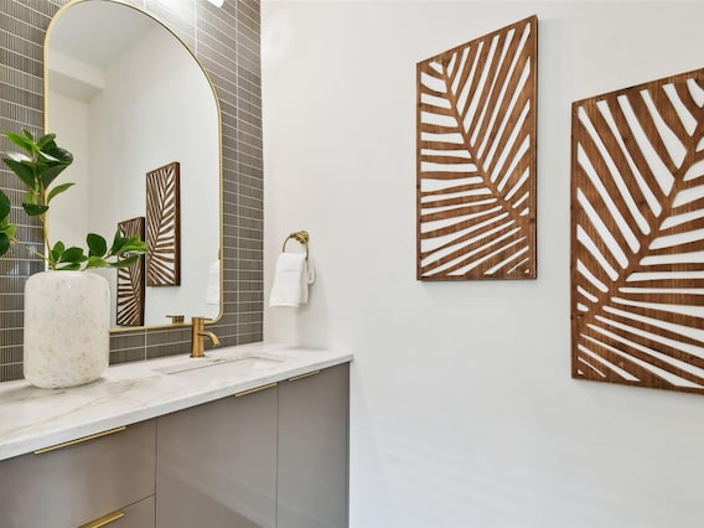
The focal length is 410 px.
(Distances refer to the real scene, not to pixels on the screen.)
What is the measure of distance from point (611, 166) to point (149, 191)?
1.61 meters

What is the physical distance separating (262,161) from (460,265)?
1.19 meters

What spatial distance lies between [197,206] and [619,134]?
158cm

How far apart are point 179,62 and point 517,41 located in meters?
1.35

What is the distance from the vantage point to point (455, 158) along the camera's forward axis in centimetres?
146

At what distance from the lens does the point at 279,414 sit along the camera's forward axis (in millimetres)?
1410

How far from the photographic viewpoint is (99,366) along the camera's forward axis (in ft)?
4.05

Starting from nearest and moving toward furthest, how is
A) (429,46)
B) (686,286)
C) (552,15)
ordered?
(686,286) < (552,15) < (429,46)

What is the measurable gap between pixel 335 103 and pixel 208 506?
5.14 feet

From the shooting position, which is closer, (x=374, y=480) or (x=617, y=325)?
(x=617, y=325)

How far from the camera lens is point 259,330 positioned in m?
2.06

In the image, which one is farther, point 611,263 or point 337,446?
point 337,446

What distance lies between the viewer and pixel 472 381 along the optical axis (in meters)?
1.42

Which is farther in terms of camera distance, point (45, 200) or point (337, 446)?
point (337, 446)

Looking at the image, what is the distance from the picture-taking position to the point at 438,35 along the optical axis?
153 cm

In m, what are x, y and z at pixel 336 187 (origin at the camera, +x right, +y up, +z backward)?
(-0.07, 0.33, -1.79)

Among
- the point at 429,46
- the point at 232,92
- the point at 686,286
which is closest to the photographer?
the point at 686,286

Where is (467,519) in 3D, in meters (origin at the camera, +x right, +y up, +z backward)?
(0.41, -0.90, -1.42)

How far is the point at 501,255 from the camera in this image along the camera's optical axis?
1344mm

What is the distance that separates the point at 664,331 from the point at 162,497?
1403 millimetres

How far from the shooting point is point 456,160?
1.45 metres

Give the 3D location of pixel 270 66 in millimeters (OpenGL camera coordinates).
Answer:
(-406, 996, -2077)

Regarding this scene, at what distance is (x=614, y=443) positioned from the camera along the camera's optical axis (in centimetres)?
115
